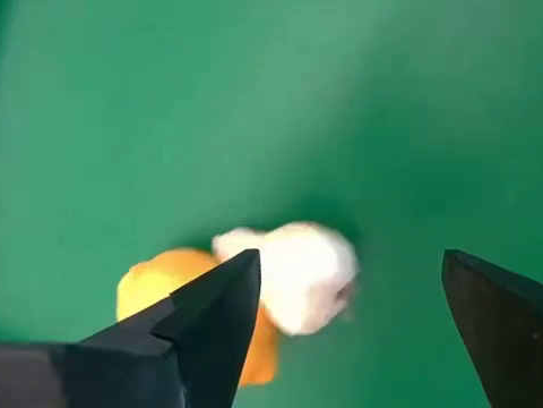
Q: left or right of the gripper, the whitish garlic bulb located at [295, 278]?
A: left
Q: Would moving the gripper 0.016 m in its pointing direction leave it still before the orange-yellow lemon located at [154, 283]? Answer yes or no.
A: yes
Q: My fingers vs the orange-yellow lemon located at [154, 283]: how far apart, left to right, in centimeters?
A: left by 7.9 cm
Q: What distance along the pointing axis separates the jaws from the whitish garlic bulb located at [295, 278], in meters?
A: approx. 0.030 m
